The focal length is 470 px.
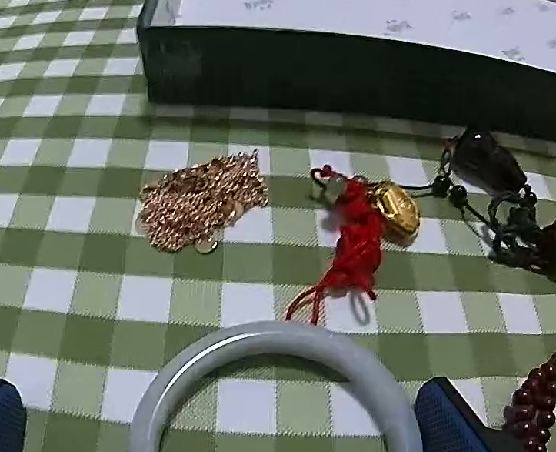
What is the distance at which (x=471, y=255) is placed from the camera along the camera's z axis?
5.86 inches

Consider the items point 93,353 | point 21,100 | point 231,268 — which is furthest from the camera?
point 21,100

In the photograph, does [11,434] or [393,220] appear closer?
[11,434]

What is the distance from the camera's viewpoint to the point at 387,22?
9.54 inches

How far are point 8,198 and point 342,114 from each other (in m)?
0.130

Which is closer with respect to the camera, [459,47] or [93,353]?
[93,353]

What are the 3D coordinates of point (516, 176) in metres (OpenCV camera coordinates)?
(0.091, -0.019, 0.164)

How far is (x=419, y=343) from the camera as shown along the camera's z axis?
127mm

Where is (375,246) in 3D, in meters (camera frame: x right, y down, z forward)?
(0.028, 0.006, 0.135)

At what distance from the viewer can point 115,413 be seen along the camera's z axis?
10.6cm

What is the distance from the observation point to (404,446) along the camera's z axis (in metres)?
0.104

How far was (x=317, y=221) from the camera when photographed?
0.151 m

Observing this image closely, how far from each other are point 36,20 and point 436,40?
222mm

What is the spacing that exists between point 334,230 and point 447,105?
0.080m

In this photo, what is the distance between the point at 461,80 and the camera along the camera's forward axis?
0.170m

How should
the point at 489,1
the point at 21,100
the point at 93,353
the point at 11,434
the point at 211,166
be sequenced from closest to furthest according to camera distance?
the point at 11,434
the point at 93,353
the point at 211,166
the point at 21,100
the point at 489,1

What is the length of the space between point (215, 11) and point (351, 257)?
0.541ft

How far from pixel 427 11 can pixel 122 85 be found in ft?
0.621

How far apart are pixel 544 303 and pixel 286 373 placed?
91 mm

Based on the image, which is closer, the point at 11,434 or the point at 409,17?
the point at 11,434

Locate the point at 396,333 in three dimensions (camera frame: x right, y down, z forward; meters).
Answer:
(0.034, 0.030, 0.128)

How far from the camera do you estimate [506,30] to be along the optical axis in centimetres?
26.4

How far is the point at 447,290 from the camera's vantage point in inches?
5.47
